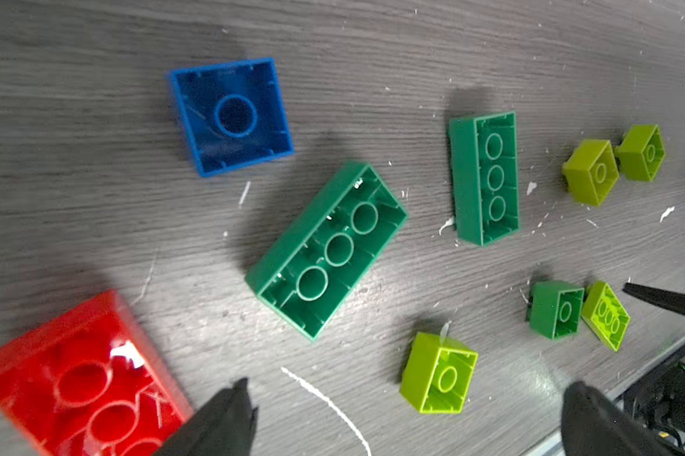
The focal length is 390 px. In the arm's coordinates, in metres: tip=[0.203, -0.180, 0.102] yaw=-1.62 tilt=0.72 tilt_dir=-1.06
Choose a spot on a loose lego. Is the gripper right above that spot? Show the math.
Loose lego: pixel (328, 247)
Where the gripper would land: (295, 317)
Gap right in the image ≈ 0.017 m
Gap up in the image ≈ 0.022 m
Image right, in the arm's axes = (cos(yaw), sin(yaw)) = (cos(-1.62), sin(-1.62)) = (-0.049, -0.999)
Image up, in the arm's axes = (-sin(yaw), cos(yaw)) = (0.999, -0.049)
Move = gap right × image right + gap up × image up = 0.017 × (-0.049, -0.999) + 0.022 × (0.999, -0.049) = (0.021, -0.018) m
New position = tip + move = (0.203, -0.180) + (0.021, -0.018) = (0.224, -0.198) m
Distance to move = √(0.021² + (-0.018)²) = 0.028 m
Lined up (within 0.02 m)? 0.028 ≥ 0.02, so no
